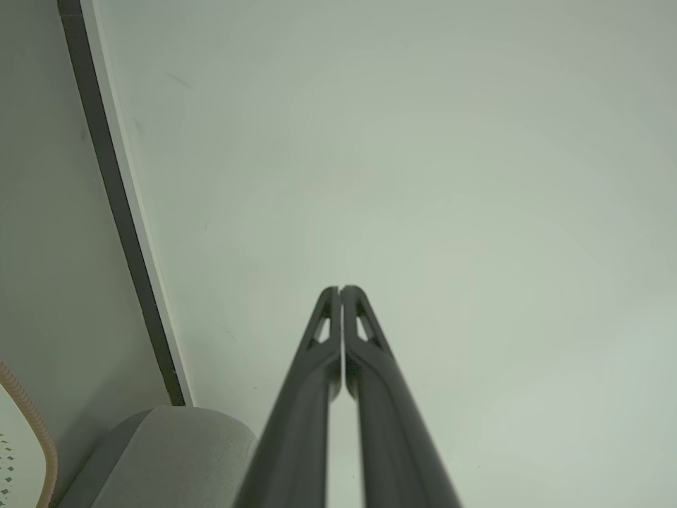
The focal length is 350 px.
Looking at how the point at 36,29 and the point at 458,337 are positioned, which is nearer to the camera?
the point at 36,29

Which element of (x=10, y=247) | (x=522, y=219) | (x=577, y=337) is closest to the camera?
(x=10, y=247)

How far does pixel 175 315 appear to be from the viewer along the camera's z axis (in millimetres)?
827

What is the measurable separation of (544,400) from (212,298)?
92.0 centimetres

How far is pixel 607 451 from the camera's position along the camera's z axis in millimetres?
1003

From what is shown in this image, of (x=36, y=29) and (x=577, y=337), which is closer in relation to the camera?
(x=36, y=29)

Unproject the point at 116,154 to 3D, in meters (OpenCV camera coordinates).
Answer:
(-0.429, -0.192, 0.653)

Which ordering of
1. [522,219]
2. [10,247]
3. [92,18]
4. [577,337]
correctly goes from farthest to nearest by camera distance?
[577,337], [522,219], [92,18], [10,247]

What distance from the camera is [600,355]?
0.84 metres

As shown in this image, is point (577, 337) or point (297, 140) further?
point (577, 337)

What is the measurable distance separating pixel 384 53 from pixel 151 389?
927 mm

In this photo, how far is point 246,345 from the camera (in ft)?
2.82

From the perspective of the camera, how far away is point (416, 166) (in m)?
0.66

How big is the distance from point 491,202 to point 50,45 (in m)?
0.83

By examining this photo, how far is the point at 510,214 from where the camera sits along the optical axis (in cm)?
69.7

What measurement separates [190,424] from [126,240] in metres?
0.41

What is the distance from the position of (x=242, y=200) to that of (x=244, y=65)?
240mm

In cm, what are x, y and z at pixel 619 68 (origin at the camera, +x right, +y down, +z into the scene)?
(47.8, -31.7, 57.6)

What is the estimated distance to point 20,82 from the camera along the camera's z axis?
49.5cm

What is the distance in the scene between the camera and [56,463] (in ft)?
1.30

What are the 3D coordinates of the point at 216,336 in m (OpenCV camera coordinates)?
(-0.309, 0.211, 0.852)

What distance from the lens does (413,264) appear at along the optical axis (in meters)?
0.75

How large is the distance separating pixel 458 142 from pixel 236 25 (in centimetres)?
43.3
